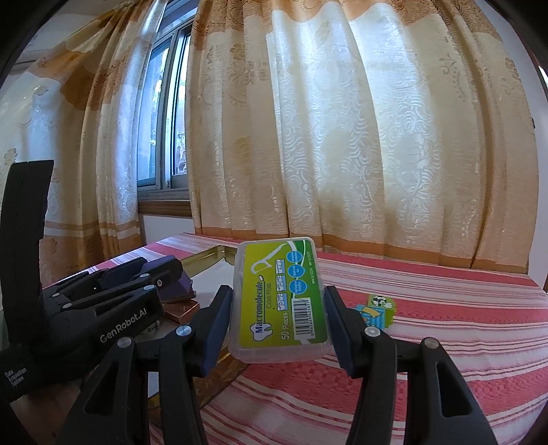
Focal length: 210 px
| depth at the point at (268, 99) | 0.457 m. |
| range to the point at (120, 223) | 0.764 m. |
| nearest to cam (the point at (449, 196)|the point at (236, 185)) | The point at (449, 196). |
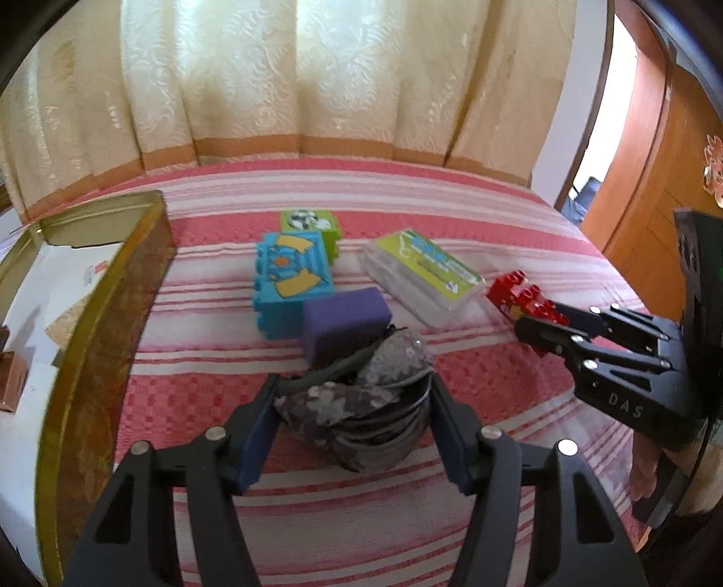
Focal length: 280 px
| depth at the point at (223, 277) | 0.181 m. |
| range to the point at (311, 468) | 0.109 m. |
| nearest to cam (the point at (356, 243)|the point at (338, 407)) | The point at (338, 407). |
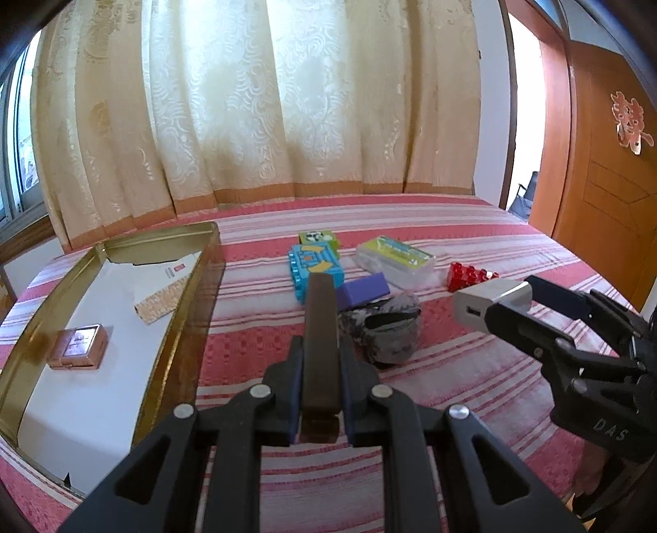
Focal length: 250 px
| depth at the point at (499, 315) | 0.105 m. |
| range to the point at (455, 415) | 0.062 m. |
| nearest to cam (the point at (360, 463)|the point at (460, 142)) | The point at (360, 463). |
